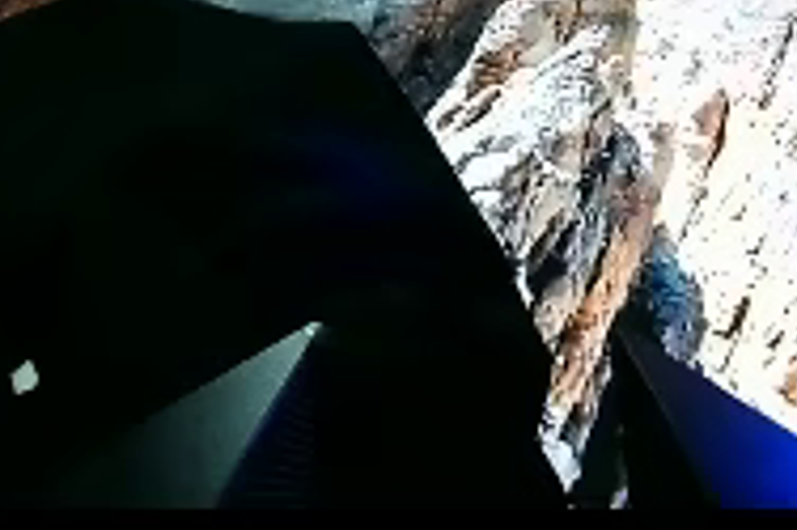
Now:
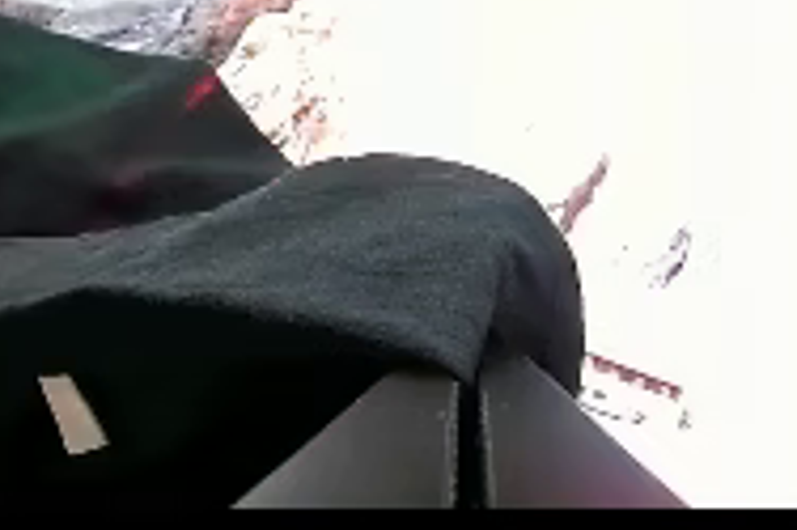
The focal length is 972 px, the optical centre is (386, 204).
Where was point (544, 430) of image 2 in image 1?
on the gripper
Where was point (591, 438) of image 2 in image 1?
on the gripper
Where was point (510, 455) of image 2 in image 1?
on the gripper
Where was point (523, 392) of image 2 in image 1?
on the gripper
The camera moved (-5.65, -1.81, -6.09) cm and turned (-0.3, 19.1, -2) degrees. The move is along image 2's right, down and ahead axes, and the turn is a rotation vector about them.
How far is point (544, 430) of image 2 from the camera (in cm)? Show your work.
Same point in image 1: it moves with the camera, so can't triangulate
Depth: about 12.1 cm
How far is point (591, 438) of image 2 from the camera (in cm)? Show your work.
Same point in image 1: it moves with the camera, so can't triangulate
Depth: about 11.9 cm
